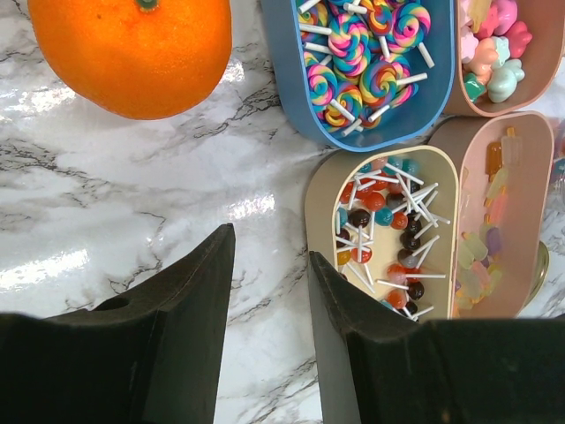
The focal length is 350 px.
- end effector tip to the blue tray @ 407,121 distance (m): 0.14
